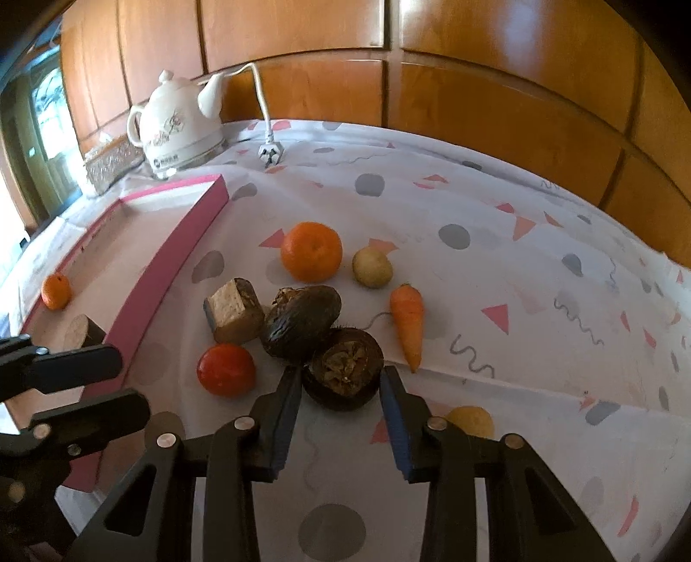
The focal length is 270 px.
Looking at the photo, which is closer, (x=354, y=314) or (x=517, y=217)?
(x=354, y=314)

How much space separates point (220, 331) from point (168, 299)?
7.6cm

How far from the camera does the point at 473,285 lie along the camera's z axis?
0.604ft

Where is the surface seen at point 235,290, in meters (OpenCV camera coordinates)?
(-0.057, -0.006, 0.137)

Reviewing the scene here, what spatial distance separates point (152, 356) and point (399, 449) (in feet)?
0.512

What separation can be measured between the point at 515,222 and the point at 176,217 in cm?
35.1

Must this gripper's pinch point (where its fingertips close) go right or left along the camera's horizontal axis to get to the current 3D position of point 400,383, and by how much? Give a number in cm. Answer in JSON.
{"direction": "right", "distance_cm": 2.4}

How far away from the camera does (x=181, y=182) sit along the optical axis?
0.804 feet

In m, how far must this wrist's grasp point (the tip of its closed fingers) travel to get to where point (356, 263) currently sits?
0.078

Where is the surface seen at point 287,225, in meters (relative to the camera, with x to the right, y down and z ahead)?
(-0.046, -0.067, 0.224)

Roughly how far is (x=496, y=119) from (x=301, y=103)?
0.314m

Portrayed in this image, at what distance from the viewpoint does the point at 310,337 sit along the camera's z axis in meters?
0.121

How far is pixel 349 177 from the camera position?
26.4cm

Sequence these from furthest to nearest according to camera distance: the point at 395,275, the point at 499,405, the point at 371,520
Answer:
the point at 395,275
the point at 499,405
the point at 371,520

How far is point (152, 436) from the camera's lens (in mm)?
108

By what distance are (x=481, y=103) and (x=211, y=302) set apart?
0.405 meters

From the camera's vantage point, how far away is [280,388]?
9.9cm

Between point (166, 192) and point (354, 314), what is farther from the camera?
point (166, 192)

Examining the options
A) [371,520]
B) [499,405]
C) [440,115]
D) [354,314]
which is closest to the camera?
[371,520]

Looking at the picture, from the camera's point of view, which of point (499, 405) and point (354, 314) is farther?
point (354, 314)

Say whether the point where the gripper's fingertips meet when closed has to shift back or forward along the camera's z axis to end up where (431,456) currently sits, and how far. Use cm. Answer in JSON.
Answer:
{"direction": "back", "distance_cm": 6.4}

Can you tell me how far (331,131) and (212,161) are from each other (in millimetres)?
199

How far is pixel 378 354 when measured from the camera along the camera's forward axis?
12.5cm

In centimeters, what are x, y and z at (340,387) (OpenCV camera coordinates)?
(0.0, 3.8, 11.5)

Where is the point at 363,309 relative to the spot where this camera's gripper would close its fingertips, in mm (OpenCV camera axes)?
(14, -32, 41)

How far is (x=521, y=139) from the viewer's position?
0.263 metres

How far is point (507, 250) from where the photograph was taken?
208 millimetres
